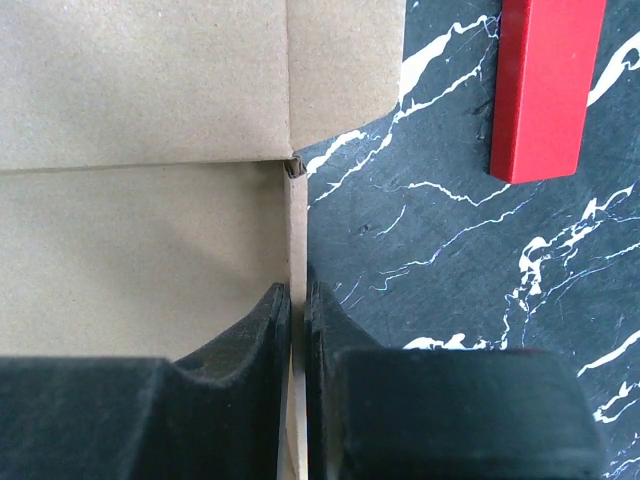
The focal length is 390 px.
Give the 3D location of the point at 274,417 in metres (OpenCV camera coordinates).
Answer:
(-0.011, 0.042, 0.095)

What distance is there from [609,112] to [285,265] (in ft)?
0.47

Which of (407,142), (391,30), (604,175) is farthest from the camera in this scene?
(604,175)

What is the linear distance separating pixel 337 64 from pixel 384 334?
0.392 ft

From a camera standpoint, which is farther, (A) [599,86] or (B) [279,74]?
(A) [599,86]

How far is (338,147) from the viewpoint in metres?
0.14

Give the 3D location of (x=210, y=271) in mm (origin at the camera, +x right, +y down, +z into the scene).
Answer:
(-41, 10, 148)

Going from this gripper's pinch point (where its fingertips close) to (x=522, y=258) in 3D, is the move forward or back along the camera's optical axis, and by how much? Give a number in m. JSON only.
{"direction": "forward", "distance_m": 0.027}

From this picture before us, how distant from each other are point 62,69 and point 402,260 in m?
0.13

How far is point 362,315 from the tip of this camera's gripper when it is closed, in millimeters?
37

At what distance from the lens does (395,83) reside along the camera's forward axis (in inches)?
4.10

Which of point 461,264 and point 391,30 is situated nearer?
point 391,30

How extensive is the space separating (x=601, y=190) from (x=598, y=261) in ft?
0.12

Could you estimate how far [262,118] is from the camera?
103 millimetres

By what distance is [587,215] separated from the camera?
0.573ft

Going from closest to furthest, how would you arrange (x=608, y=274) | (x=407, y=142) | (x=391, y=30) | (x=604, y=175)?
(x=391, y=30), (x=407, y=142), (x=604, y=175), (x=608, y=274)

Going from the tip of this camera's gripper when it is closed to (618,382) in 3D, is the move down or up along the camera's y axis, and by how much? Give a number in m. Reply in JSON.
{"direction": "down", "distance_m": 0.066}

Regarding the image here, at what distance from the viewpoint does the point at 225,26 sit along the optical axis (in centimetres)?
9.3

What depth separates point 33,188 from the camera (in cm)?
12.4

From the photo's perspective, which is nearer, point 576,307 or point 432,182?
point 432,182

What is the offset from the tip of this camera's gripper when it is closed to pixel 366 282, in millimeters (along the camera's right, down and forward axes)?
(27, -1, 15)

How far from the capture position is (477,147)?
15.0cm

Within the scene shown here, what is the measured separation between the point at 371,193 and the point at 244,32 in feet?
0.24

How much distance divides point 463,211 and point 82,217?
5.58 inches

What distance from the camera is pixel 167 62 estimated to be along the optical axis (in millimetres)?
94

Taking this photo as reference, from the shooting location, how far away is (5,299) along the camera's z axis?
0.448 feet

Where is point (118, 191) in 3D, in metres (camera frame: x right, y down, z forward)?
(-0.067, -0.017, 0.130)
